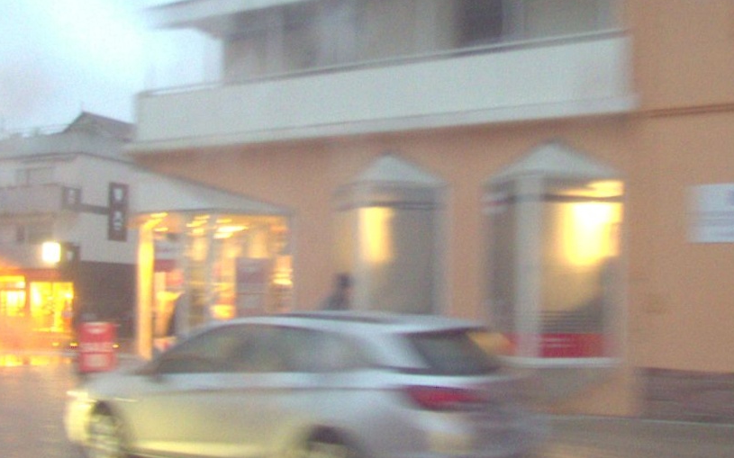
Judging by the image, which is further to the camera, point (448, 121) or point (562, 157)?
point (448, 121)

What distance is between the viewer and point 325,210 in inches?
543

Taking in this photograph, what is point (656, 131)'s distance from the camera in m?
11.7

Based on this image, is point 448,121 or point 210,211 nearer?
point 448,121

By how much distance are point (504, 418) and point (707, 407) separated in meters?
5.73

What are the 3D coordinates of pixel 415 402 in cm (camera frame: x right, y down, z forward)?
(33, 117, 619)

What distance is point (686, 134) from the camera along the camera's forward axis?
11571mm

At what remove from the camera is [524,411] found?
678cm

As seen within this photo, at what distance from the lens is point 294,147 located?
14.1 meters

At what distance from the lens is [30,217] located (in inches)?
1791

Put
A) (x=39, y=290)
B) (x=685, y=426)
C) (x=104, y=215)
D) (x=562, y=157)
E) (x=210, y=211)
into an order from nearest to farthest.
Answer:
(x=685, y=426) → (x=562, y=157) → (x=210, y=211) → (x=104, y=215) → (x=39, y=290)

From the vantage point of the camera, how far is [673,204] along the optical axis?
1157 cm

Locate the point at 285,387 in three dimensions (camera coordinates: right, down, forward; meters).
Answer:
(-0.63, 1.18, 6.80)

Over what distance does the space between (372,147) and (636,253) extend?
4.09m

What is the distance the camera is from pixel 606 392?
1171cm

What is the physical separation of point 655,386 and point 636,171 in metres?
2.66

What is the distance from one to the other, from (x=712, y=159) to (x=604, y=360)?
2.73 m

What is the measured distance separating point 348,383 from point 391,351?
15.0 inches

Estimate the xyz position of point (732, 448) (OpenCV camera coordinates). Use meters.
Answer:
(4.40, 2.59, 11.02)

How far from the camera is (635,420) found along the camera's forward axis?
11.4 m

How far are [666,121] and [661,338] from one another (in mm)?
2664

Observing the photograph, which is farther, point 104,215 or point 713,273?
point 104,215

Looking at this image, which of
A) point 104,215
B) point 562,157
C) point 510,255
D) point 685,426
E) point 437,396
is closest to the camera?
point 437,396
